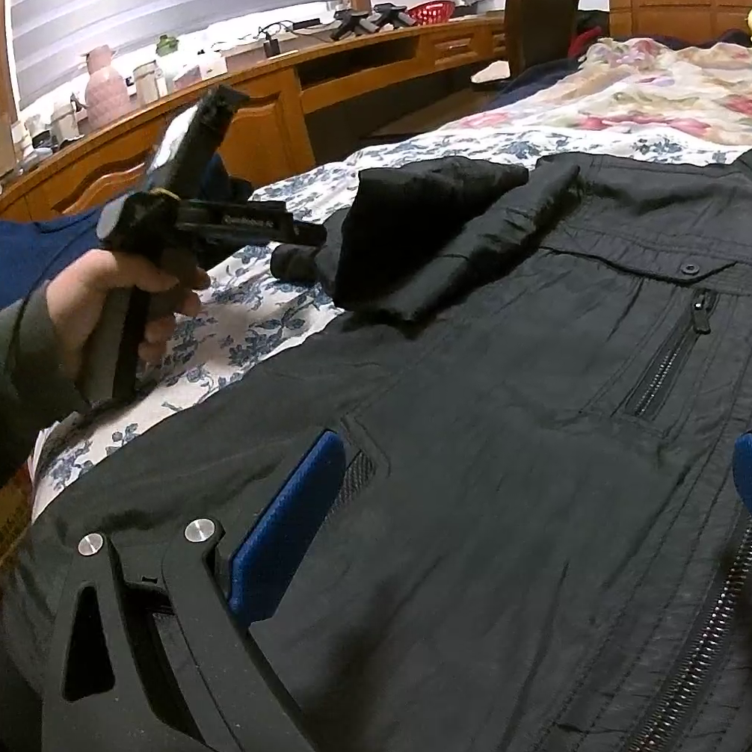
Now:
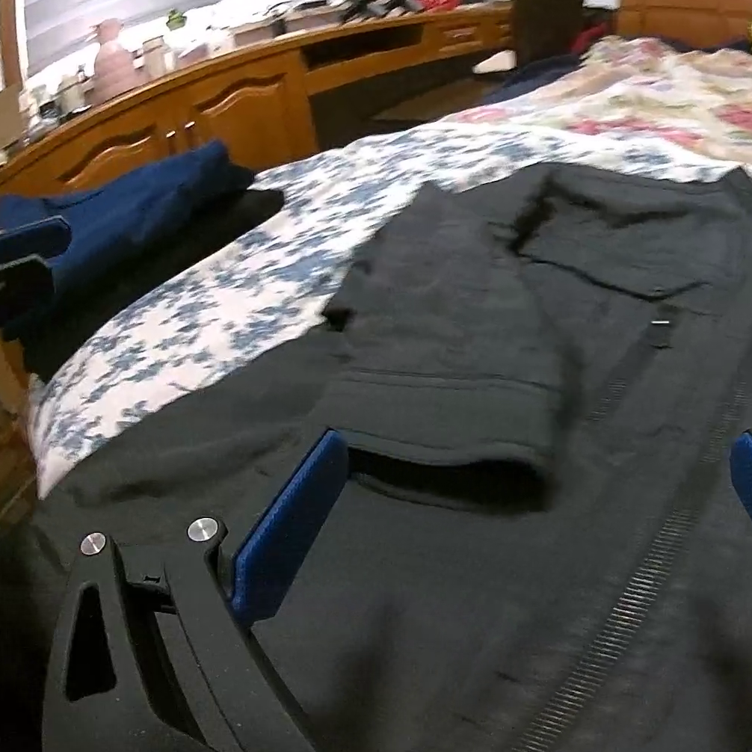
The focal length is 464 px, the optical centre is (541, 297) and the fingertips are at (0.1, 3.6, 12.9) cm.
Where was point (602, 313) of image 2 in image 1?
[634, 301]
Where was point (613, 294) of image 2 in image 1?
[643, 280]
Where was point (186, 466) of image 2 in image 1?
[182, 492]
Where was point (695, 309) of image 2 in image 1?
[731, 290]
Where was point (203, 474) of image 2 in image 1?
[202, 499]
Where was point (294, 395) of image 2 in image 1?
[297, 409]
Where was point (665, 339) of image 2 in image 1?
[704, 323]
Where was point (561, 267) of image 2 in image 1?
[586, 257]
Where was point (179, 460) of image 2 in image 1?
[174, 485]
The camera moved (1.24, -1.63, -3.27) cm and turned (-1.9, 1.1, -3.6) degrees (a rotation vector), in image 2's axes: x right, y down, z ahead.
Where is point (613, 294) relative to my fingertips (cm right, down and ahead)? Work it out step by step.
Match in image 1: (643, 280)
Lens distortion: small
With the camera's turn undone = (643, 280) rotated by (1.9, -1.1, 3.6) degrees = (635, 271)
Parallax in y = 271 − 294 = -23 px
Pixels from centre = 271 − 297 = -26 px
Depth = (focal length × move down − pixels from centre × move ahead) / parallax = (464 × (-1.63) − (-26) × (-3.27)) / (-23) = (-756.32 − 85.02) / (-23) = -841.34 / (-23) = 36.6 cm
Right of the camera = (x − centre x) × depth / focal length = (613 − 541) × 36.6 / 464 = 5.7 cm
Down from the camera = (y − centre y) × depth / focal length = (294 − 297) × 36.6 / 464 = -0.2 cm
Offset = (right, down, depth) − fingertips = (5.7, -0.2, 36.6) − (0.1, 3.6, 12.9) = (5.6, -3.8, 23.7) cm
Would the fingertips close on that exact spot? no
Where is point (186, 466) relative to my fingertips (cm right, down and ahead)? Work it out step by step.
Match in image 1: (182, 492)
Lens distortion: too large to triangulate
Estimated depth ≈ 20.2 cm
Right of the camera ≈ -21.2 cm
Down from the camera ≈ 10.1 cm
Offset = (right, down, depth) − fingertips = (-21.2, 10.1, 20.2) − (0.1, 3.6, 12.9) = (-21.3, 6.5, 7.3) cm
Would the fingertips close on that exact spot? no
